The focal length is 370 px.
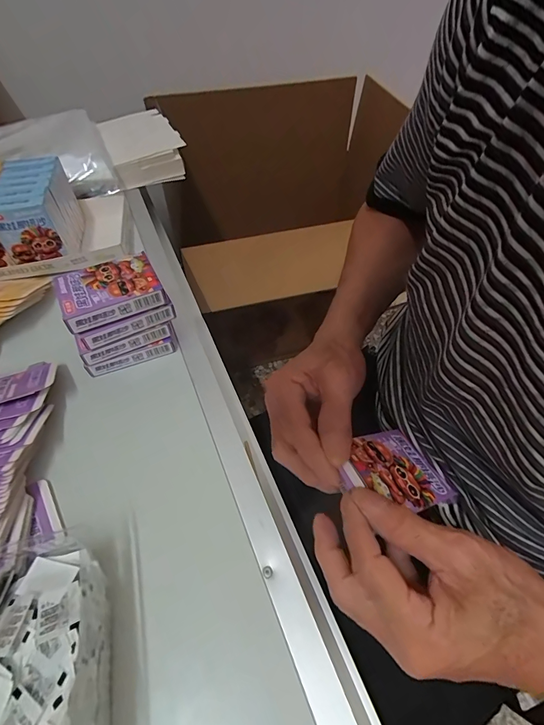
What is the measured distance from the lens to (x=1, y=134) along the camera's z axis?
1.970ft

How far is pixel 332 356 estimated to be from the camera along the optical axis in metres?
0.29

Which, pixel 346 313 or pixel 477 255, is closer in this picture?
pixel 477 255

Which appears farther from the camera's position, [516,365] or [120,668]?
[120,668]

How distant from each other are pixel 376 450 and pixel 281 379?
9.1 cm

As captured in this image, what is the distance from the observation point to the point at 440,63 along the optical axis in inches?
9.60

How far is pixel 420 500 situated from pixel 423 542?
0.06 meters

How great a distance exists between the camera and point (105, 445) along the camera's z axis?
1.163 feet

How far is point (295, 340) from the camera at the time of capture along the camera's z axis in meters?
1.17

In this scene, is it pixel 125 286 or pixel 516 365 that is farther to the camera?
pixel 125 286

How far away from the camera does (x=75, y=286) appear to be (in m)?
0.34

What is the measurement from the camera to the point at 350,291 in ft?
1.16

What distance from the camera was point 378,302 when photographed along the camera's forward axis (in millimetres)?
366

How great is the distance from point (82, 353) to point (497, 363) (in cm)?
34.4

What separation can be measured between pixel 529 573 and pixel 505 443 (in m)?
0.07

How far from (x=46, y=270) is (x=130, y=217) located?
0.15 m

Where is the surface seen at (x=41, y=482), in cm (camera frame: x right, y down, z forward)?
(-20.1, 10.5, 32.0)

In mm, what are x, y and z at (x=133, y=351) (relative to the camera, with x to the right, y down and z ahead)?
(-145, -11, 384)

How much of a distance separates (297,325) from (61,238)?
72.3 centimetres

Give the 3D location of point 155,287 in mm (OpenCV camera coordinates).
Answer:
(-109, -71, 344)

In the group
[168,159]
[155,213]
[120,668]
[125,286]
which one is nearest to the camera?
[120,668]

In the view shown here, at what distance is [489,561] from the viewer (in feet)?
0.65

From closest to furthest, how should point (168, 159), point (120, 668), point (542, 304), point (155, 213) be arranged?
1. point (542, 304)
2. point (120, 668)
3. point (168, 159)
4. point (155, 213)
